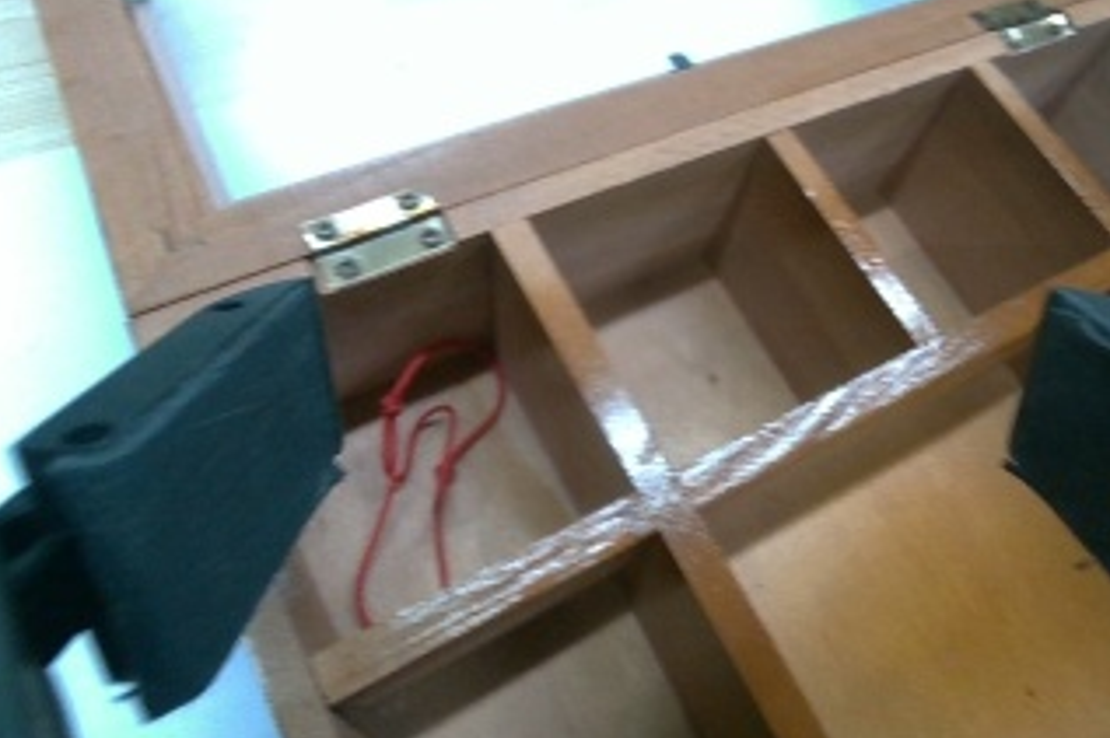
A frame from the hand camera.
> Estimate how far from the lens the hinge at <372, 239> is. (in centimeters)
13.9
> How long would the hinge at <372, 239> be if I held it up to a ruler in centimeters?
2.4
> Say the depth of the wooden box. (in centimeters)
19.6
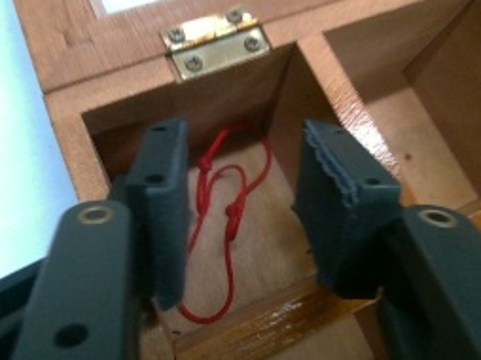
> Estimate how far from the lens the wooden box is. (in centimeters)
13.9
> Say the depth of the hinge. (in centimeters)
10.3
